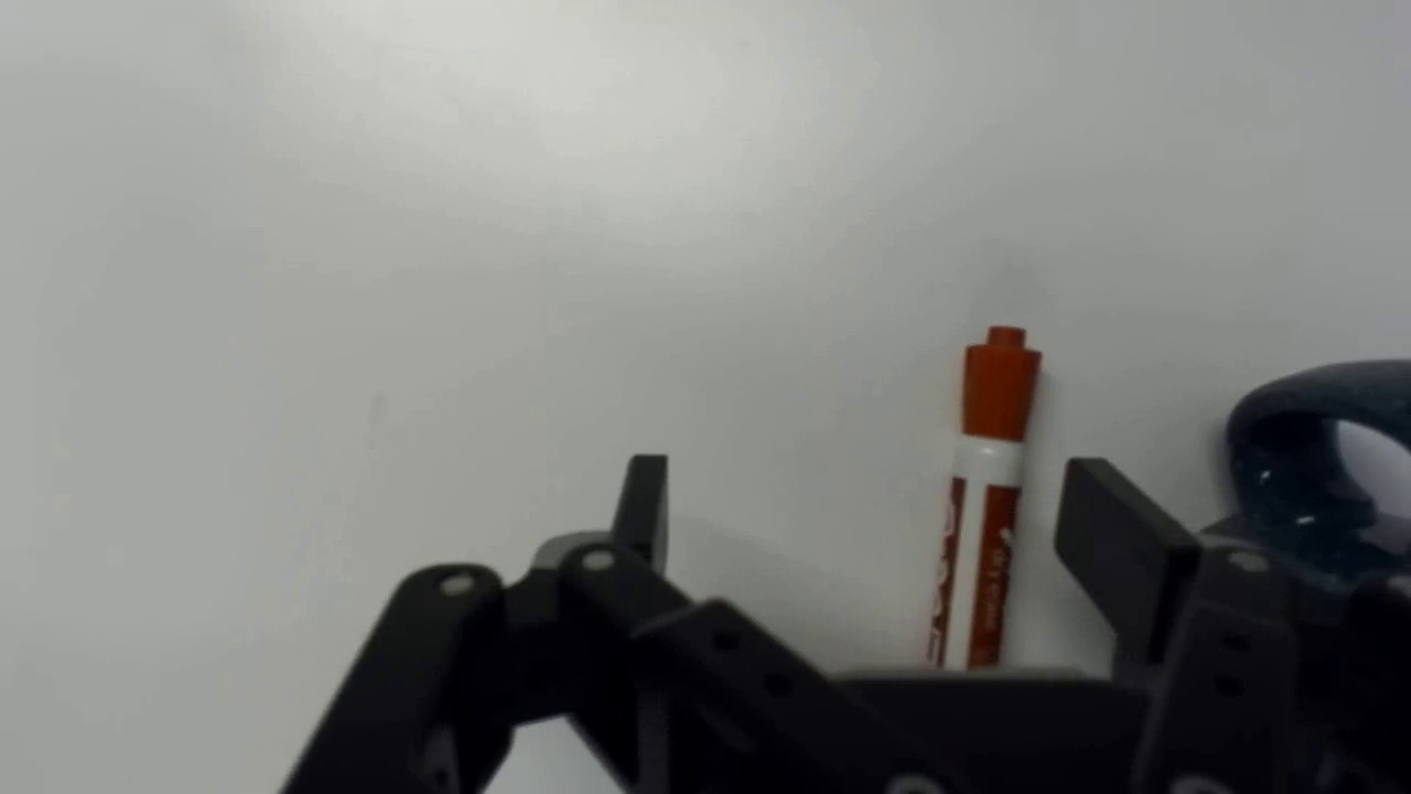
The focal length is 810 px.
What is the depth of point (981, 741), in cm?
8.6
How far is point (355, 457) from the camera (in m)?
0.225
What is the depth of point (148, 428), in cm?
22.8
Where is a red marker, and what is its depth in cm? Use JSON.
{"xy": [1001, 362], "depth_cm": 20.2}
